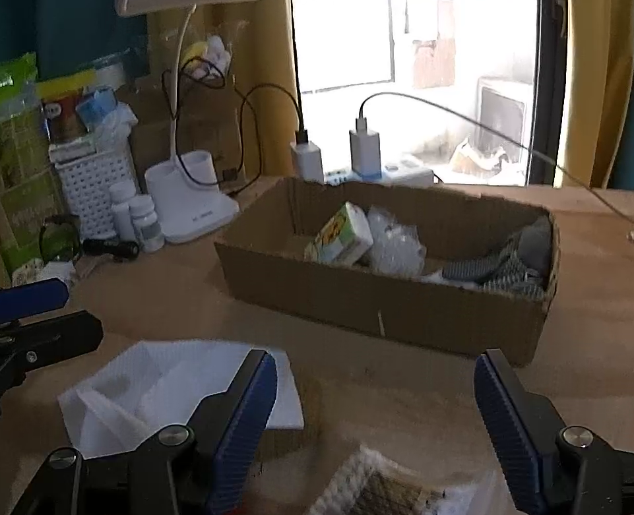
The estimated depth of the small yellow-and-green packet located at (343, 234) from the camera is 0.33 m.
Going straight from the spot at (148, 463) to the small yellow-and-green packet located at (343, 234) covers 0.27 m.
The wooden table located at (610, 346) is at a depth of 0.25 m.
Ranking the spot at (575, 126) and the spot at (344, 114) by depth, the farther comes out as the spot at (344, 114).
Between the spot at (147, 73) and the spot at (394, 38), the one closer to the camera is the spot at (147, 73).
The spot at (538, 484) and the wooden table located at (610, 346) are 0.26 m apart.
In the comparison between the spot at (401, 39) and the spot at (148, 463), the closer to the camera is the spot at (148, 463).
